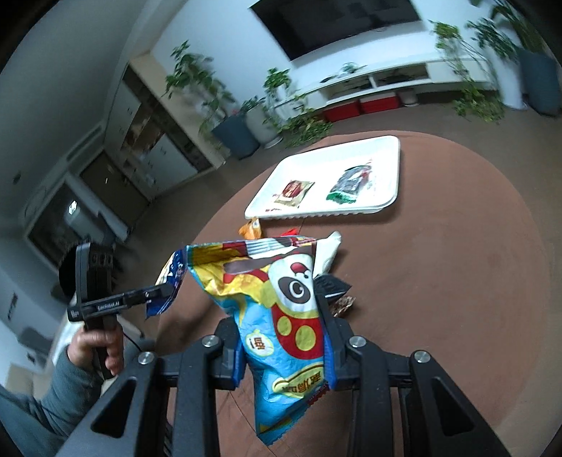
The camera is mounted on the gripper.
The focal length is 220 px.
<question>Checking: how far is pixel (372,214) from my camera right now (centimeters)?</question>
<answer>Close to 27.7 centimeters.</answer>
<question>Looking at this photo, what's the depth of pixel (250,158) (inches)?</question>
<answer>It's about 97.7 inches away.</answer>
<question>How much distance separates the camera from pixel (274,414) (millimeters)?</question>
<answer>Roughly 64 millimeters from the viewpoint.</answer>
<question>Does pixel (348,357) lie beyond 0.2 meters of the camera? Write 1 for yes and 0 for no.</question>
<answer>0</answer>
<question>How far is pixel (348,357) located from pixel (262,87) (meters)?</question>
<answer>Close to 2.557 meters.</answer>
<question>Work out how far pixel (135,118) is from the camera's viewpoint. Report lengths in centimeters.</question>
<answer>Estimated at 279.2 centimeters.</answer>
